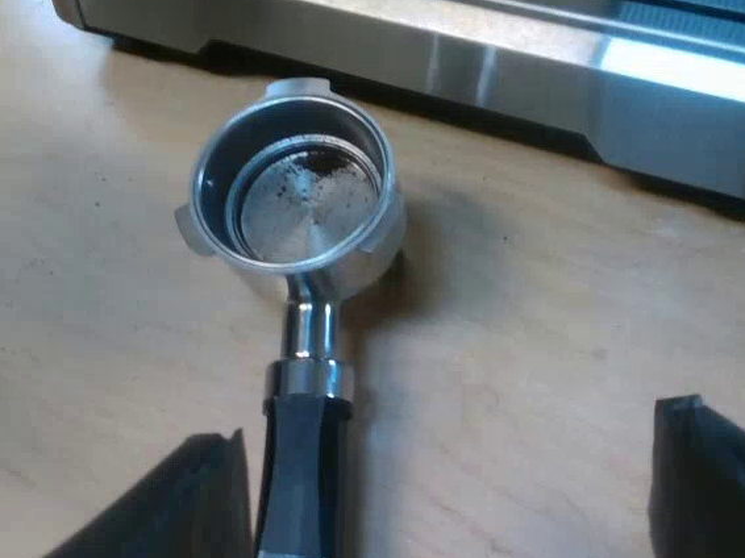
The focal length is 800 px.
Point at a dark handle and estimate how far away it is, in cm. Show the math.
Location: (299, 516)
Endpoints: (263, 492), (343, 497)
Size in pixels = sqrt((343 - 263)^2 + (497 - 492)^2) = 80 px
Real size ≈ 2.2 cm
Depth = focal length * real size / size in pixels = 800 * 2.2 / 80 = 22.0 cm
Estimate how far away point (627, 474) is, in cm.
24.1
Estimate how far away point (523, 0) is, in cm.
26.3
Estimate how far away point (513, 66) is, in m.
0.27
